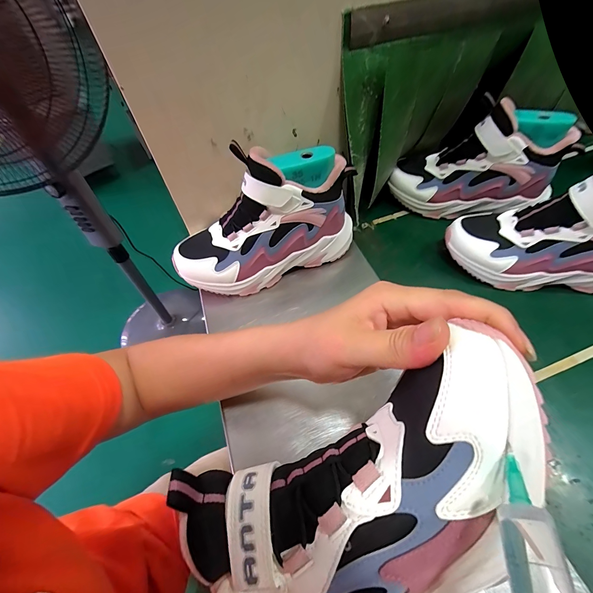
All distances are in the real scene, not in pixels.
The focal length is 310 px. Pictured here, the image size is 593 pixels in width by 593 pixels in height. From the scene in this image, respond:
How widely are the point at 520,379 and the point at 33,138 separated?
3.040 ft

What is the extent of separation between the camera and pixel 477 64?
394 millimetres

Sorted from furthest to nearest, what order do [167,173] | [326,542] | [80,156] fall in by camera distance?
[80,156] → [167,173] → [326,542]

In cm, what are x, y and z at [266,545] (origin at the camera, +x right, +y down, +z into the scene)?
(-1.5, 11.9, 14.1)

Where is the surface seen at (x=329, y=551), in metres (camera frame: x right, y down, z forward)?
(0.015, 0.117, 0.135)

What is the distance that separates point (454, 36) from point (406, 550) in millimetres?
479

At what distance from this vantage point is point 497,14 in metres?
0.350

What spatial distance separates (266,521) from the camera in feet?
0.477

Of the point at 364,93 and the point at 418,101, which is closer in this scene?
the point at 364,93

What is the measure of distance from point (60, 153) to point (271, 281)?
0.543 m

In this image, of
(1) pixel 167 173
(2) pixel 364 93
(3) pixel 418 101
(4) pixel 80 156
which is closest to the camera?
(2) pixel 364 93

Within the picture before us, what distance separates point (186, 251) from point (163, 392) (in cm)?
18.9

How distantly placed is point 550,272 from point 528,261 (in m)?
0.032

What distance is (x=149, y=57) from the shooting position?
0.206m

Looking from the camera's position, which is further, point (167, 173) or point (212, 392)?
point (167, 173)

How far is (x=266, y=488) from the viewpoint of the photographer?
0.515ft

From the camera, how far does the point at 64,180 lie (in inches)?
27.25

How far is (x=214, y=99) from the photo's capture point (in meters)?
0.304

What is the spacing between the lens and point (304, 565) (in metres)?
0.137

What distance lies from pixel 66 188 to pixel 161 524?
754 millimetres

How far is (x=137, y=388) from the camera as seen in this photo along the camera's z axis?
281 mm

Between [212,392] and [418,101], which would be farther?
[418,101]

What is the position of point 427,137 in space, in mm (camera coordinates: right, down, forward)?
(201, -243, 479)
